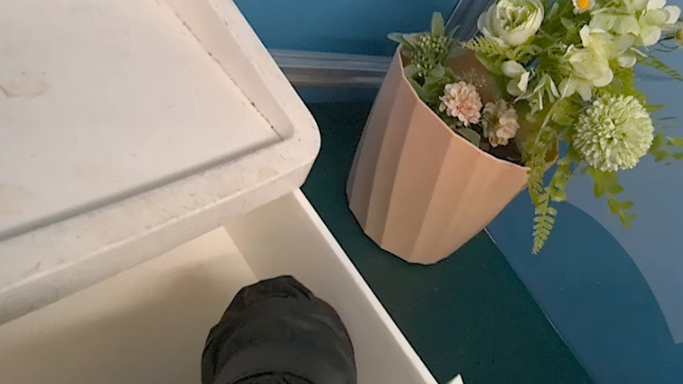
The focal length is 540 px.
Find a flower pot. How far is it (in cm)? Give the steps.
Location: (429, 187)
Edge pixels: (365, 128), (478, 231)
Span in pixels = sqrt((478 - 365)^2 + (231 - 128)^2) = 153 px
Actual span ≈ 14.9 cm
Distance from the camera = focal length * actual span / span in pixels = 540 * 14.9 / 153 = 52.6 cm
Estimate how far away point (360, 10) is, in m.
0.67
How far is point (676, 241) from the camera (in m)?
0.59
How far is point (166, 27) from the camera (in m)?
0.29
